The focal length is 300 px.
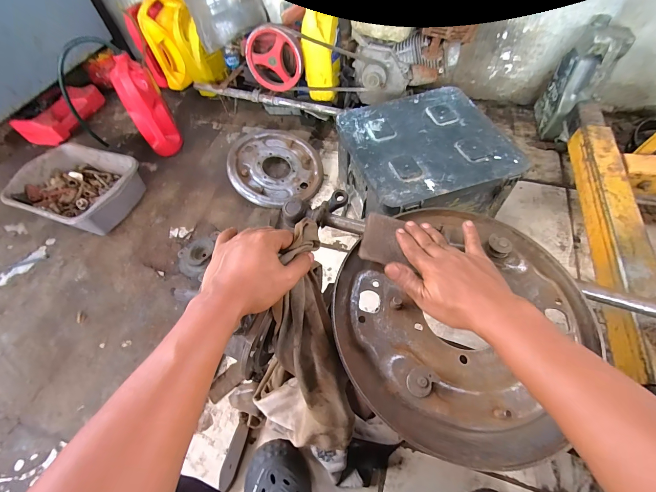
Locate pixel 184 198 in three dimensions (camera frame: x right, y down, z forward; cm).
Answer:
(-45.1, -14.9, 93.8)

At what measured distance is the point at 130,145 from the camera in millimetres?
1054

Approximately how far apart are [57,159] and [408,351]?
3.692 feet

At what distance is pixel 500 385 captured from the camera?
0.314 m

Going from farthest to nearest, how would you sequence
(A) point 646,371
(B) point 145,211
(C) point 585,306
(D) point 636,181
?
1. (B) point 145,211
2. (D) point 636,181
3. (A) point 646,371
4. (C) point 585,306

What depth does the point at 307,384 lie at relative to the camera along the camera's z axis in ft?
1.270

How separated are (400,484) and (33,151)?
1.515m

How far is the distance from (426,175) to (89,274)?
3.000 feet

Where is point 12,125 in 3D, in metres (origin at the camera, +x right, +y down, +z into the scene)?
(-0.975, -0.374, 0.918)

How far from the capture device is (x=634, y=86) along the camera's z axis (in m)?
0.944

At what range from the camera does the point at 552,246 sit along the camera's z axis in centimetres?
80.8

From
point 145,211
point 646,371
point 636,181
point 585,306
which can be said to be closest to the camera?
point 585,306

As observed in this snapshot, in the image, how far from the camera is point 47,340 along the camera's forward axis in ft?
2.272

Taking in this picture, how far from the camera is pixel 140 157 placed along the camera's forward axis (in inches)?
41.17

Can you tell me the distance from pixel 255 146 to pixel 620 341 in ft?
3.314

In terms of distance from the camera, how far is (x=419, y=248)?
1.247 feet

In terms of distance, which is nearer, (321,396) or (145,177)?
(321,396)

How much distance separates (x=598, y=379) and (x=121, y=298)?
92.2 centimetres

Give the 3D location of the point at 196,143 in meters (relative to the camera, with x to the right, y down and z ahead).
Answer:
(-0.472, -0.367, 1.069)

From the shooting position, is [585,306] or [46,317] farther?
[46,317]

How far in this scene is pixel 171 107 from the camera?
1.131 m

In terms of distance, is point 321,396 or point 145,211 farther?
point 145,211

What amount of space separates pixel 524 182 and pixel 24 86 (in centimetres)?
153.3
